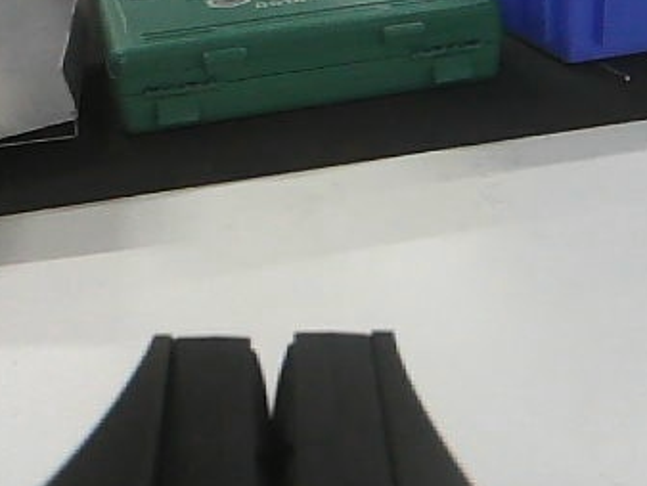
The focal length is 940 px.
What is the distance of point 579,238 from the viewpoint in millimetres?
651

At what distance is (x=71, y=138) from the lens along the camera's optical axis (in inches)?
30.39

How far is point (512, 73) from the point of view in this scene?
2.808 ft

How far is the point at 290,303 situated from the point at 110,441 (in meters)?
0.503

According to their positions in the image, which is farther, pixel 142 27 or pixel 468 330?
pixel 142 27

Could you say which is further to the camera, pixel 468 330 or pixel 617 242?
pixel 617 242

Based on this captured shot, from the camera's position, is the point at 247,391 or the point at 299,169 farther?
the point at 299,169

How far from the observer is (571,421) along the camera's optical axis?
482mm

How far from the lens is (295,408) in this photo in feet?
0.334

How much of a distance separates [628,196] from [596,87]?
0.171 metres

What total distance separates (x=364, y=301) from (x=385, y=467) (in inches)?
19.81

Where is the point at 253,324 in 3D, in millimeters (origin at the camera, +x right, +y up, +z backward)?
(-43, -49, -580)

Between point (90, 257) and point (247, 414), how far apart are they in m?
0.591

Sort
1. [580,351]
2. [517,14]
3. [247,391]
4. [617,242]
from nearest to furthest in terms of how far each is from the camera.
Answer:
[247,391]
[580,351]
[617,242]
[517,14]

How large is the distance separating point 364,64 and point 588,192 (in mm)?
216

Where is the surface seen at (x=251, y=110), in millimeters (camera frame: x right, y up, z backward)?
(-61, 113, -795)

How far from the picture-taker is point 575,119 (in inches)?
32.62

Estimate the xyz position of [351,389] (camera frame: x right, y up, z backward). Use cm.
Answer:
(0.3, -1.6, -10.6)

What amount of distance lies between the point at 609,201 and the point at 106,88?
44.6cm

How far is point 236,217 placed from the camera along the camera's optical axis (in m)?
0.714

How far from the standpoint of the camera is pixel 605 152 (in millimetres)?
777

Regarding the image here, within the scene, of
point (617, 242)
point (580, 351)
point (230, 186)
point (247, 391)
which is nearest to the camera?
point (247, 391)

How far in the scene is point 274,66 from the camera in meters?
0.784
